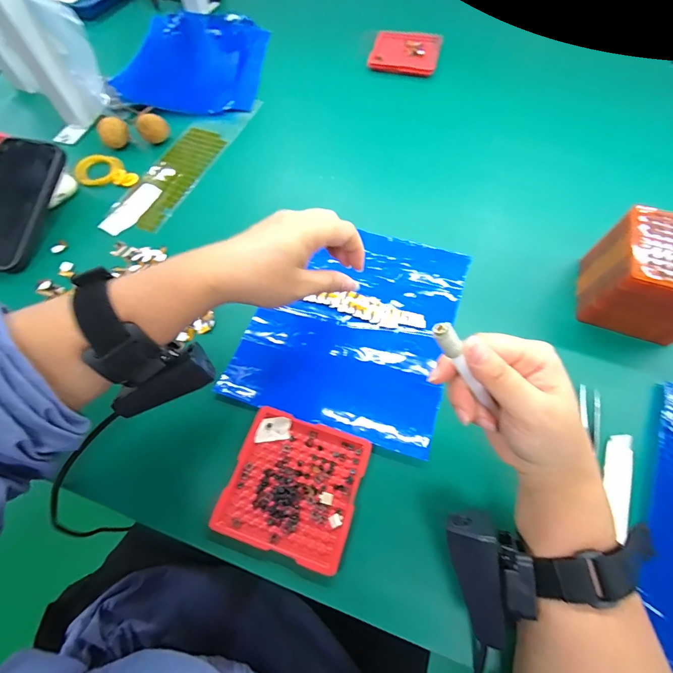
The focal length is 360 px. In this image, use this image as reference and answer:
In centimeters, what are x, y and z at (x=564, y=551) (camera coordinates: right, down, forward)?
(13.2, 12.5, 20.9)

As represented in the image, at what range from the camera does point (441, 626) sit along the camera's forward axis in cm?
25.9

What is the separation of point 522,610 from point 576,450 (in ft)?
0.31

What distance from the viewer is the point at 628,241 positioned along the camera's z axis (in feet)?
1.03

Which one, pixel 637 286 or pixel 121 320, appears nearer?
pixel 121 320

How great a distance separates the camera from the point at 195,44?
0.62 meters

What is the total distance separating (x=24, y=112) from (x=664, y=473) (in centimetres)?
87.0

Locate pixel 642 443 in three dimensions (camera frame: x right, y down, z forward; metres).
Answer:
(0.260, 0.091, 0.305)

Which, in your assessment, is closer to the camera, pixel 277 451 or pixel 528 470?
pixel 528 470

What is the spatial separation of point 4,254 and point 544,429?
1.697 feet

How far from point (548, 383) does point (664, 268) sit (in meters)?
0.19

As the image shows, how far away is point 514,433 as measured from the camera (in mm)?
205

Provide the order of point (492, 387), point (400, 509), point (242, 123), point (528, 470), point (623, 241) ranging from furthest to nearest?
point (242, 123)
point (623, 241)
point (400, 509)
point (528, 470)
point (492, 387)

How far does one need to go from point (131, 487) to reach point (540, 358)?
1.018 ft

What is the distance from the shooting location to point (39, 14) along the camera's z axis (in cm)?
41.2

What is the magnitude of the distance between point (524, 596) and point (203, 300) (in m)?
0.26

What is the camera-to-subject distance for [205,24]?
637 mm

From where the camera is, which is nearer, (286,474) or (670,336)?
(286,474)

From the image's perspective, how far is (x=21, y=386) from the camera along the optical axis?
0.19 m

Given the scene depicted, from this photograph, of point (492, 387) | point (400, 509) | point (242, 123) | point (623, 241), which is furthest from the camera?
point (242, 123)

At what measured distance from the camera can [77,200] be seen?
0.44m

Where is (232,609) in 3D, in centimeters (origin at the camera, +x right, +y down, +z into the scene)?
(-9.0, 23.6, 31.1)

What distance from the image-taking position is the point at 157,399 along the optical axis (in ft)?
0.89
